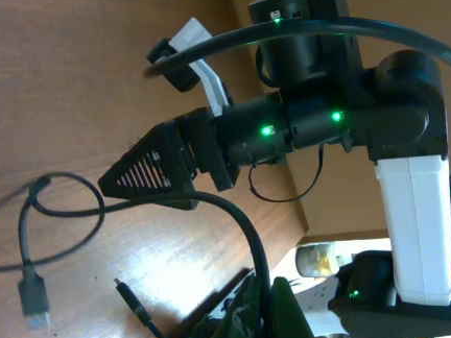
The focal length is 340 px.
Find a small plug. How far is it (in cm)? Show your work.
Location: (37, 321)
Edge pixels: (27, 267), (40, 328)
Size in pixels = sqrt((40 - 27)^2 + (328 - 267)^2) = 62 px
Actual size ≈ 8.2 cm
Depth = focal length * actual size / size in pixels = 340 * 8.2 / 62 = 45.0 cm
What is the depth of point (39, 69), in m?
0.508
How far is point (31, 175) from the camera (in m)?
0.471
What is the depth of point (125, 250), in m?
0.565
